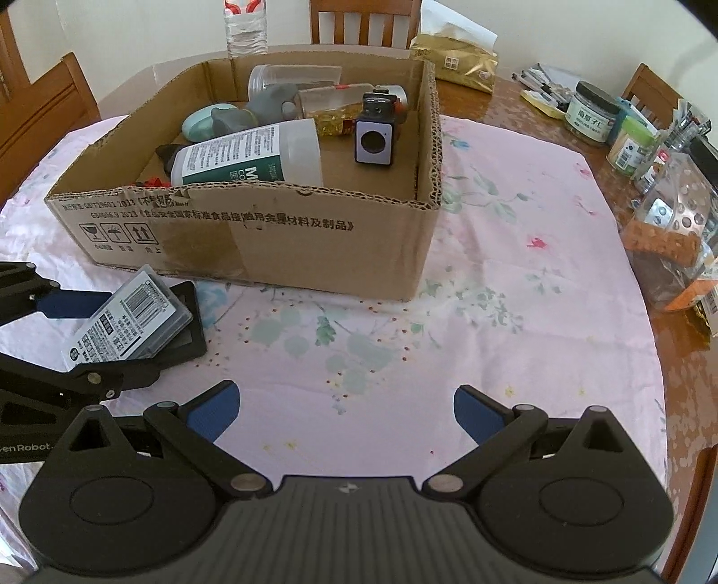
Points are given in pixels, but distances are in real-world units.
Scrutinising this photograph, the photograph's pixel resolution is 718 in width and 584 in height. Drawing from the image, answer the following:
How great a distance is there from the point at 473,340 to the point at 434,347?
0.082 ft

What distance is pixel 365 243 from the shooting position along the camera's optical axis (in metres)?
0.15

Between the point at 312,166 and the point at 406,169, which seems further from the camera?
the point at 406,169

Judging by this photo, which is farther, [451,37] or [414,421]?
[451,37]

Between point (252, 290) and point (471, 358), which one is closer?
point (471, 358)

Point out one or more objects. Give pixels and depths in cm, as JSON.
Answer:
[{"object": "white bottle", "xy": [251, 155], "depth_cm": 15.3}]

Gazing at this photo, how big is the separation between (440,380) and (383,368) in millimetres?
32

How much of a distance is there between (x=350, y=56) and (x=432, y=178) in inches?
8.89

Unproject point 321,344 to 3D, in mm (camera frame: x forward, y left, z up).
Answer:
(184, 15, -20)

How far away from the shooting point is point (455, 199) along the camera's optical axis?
246 mm

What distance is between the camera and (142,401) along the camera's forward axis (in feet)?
0.53

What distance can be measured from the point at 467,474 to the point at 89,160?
28.9 centimetres

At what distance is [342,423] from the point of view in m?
0.16

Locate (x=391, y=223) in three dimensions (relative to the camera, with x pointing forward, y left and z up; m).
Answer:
(0.138, -0.019, 0.036)

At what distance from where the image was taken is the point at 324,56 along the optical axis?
0.27m

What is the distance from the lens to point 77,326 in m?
0.18

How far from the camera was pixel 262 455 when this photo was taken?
153 mm

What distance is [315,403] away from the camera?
6.59 inches
